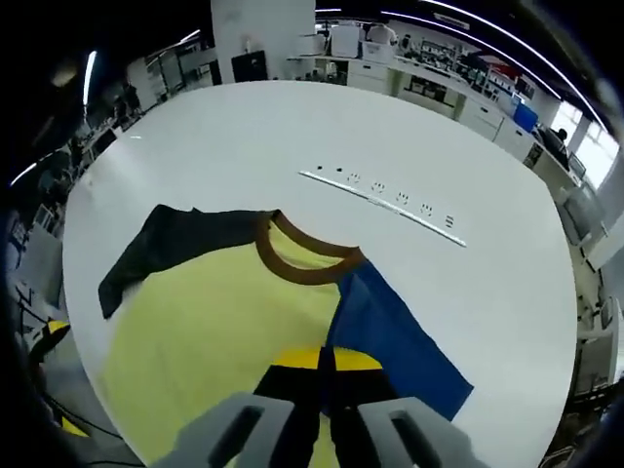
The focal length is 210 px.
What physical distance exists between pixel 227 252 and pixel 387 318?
0.687 feet

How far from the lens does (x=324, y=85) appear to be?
64.2 centimetres

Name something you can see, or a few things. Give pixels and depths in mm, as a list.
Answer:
- blue sleeve [395,341]: 189 mm
- collar [307,265]: 240 mm

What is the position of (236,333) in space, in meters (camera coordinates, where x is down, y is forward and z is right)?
(0.089, 0.197, -0.093)

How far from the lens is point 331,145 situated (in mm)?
379

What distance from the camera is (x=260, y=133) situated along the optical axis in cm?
41.6

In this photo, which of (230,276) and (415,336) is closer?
(415,336)

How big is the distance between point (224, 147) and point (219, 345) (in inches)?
16.21

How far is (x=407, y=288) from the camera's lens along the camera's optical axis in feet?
0.76

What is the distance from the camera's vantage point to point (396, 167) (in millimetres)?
348

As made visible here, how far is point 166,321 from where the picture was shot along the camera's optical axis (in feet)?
0.64

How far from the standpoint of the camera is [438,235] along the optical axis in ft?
0.89

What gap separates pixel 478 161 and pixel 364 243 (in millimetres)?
456

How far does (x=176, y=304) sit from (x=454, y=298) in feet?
1.17

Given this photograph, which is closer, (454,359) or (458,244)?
(454,359)

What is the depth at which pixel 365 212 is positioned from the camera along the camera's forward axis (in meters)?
0.29

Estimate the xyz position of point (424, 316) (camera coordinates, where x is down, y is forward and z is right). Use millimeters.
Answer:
(76, 213, 120)

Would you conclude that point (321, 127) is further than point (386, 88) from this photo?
No
